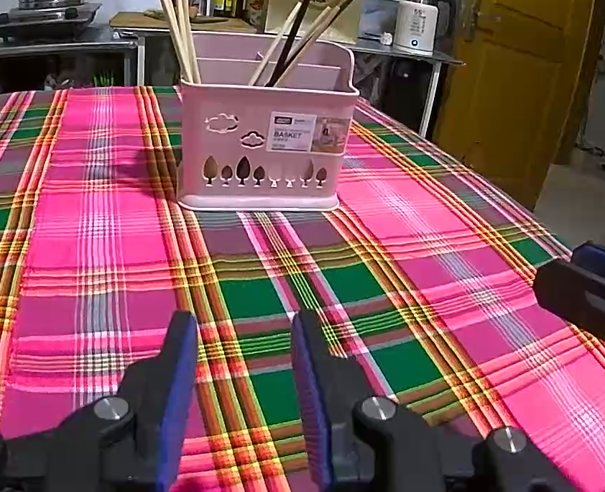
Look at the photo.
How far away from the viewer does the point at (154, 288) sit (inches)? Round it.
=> Depth: 11 in.
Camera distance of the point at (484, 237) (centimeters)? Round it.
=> 41 cm or so.
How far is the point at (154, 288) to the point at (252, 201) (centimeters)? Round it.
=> My estimate is 13 cm.
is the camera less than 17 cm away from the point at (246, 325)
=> no
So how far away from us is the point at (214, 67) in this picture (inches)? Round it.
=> The depth is 14 in.
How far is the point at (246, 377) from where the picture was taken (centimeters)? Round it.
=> Depth: 23 cm.
